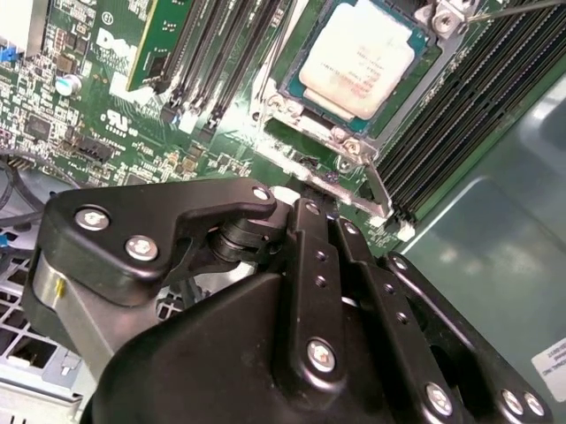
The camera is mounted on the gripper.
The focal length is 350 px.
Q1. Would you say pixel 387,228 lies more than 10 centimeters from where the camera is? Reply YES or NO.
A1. YES.

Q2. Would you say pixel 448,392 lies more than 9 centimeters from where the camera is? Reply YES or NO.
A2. NO.

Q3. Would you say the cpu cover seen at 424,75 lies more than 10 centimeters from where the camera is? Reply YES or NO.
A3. YES.

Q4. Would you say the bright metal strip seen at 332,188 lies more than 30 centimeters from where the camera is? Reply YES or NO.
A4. NO.

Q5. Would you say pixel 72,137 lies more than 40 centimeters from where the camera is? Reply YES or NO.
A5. NO.

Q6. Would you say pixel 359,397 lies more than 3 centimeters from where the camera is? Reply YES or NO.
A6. YES.

